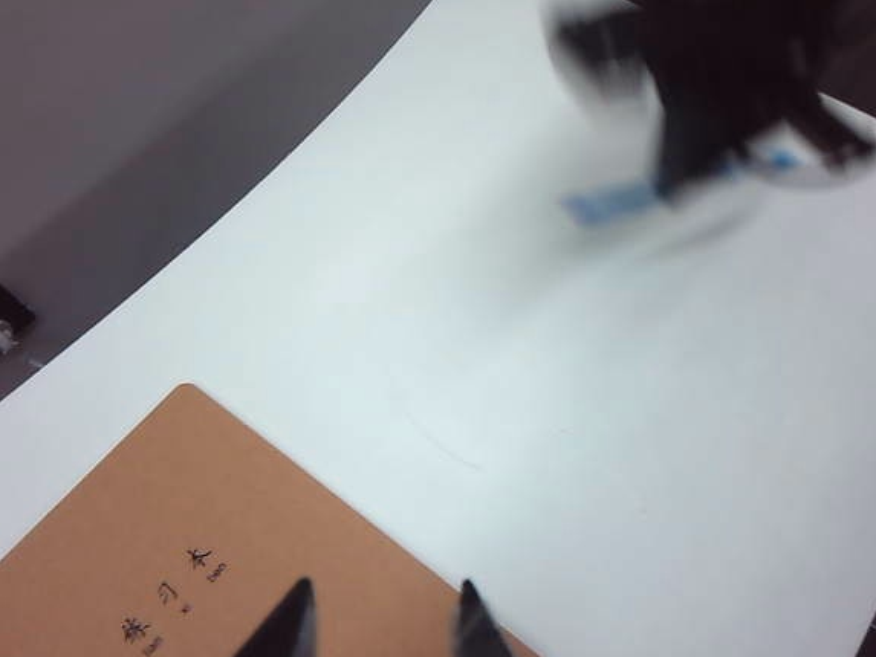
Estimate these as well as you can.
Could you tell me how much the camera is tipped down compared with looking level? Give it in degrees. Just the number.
62
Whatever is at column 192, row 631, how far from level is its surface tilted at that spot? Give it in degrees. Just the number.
2
